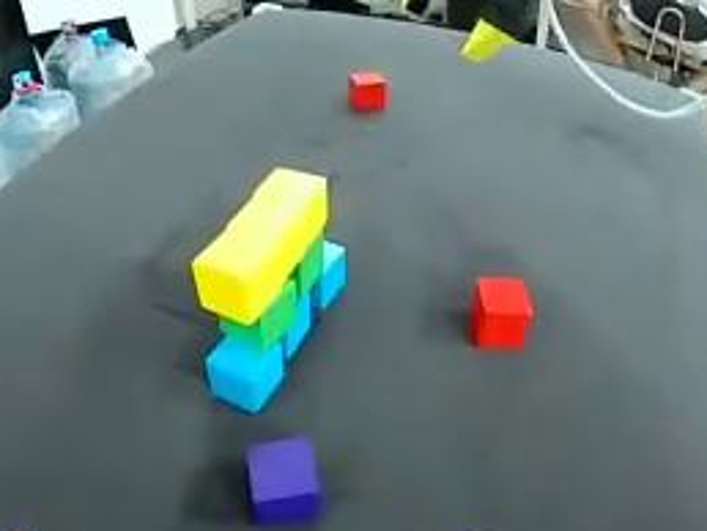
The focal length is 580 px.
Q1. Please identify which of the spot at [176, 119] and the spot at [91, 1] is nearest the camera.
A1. It's the spot at [176, 119].

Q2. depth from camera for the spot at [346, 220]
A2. Close to 0.437 m.

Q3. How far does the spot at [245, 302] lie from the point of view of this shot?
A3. Close to 0.263 m.

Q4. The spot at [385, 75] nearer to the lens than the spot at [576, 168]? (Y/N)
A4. N

